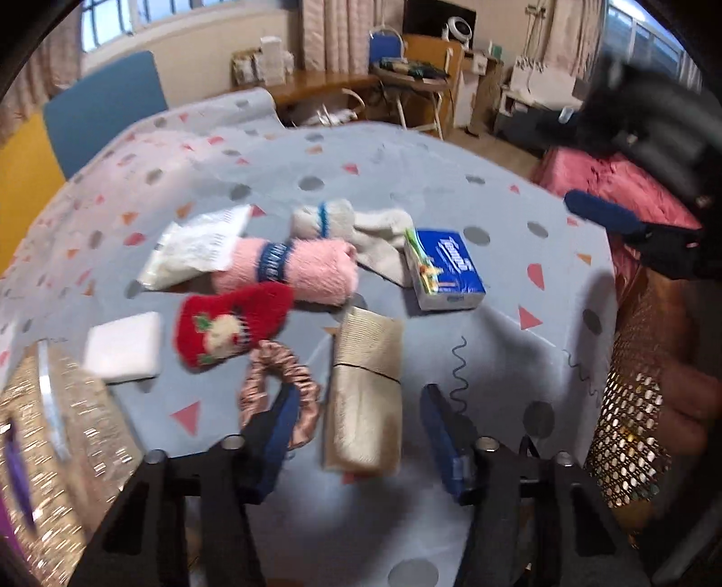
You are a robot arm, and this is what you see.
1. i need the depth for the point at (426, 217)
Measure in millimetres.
I'd say 291 millimetres.
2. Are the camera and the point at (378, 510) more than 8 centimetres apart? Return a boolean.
True
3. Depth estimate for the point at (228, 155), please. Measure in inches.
That's 14.3 inches.
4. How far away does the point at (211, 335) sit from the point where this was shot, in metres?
The camera is 0.179 metres from the point at (211, 335).
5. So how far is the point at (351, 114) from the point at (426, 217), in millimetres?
Around 846 millimetres.
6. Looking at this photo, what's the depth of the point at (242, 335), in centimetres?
18.7 centimetres.
